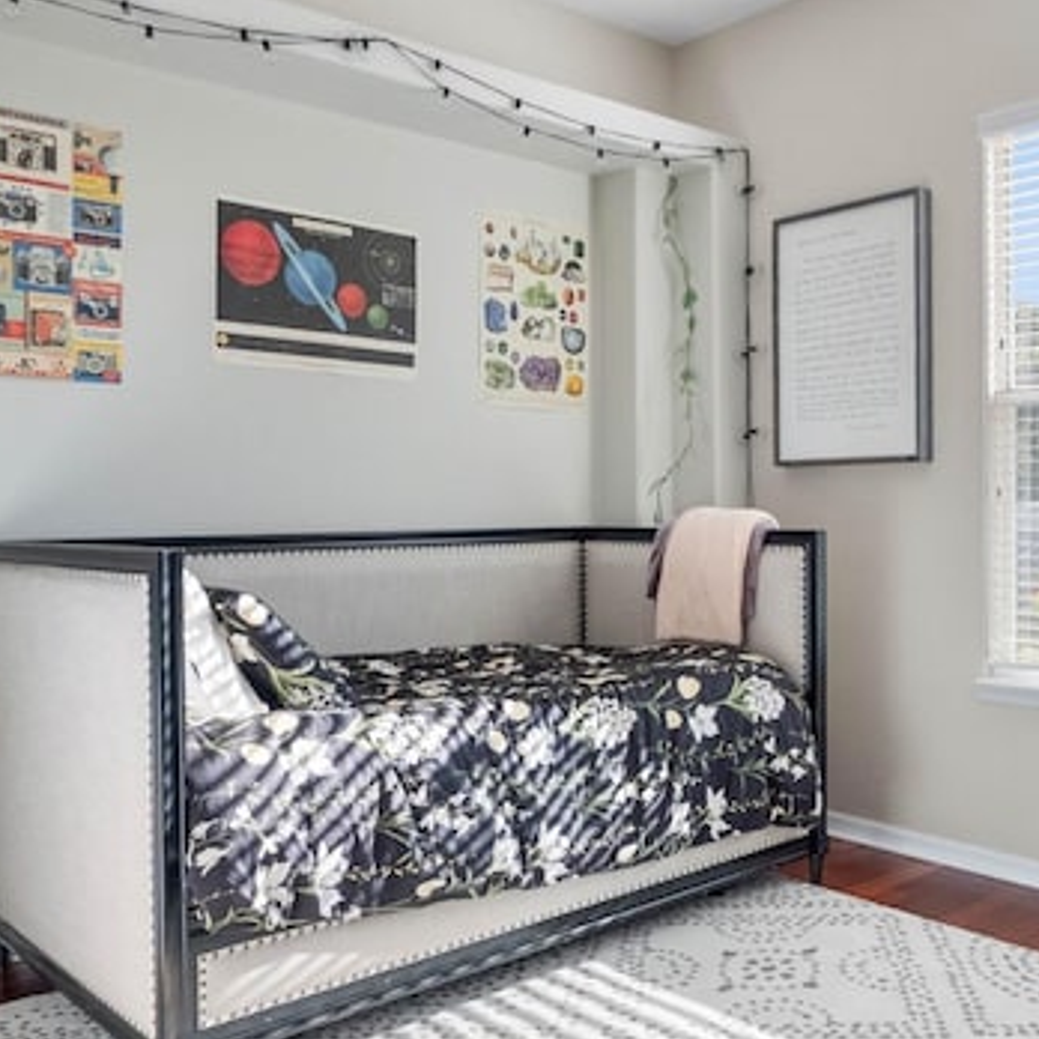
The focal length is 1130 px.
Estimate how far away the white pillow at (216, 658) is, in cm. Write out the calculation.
Endpoints: (188, 569), (209, 723)
Real span ≈ 28.8 cm
Span in the image = √((209 − 188)² + (723 − 569)²) = 155 px
Depth = focal length × real span / span in the image = 1130 × 28.8 / 155 = 210.0 cm
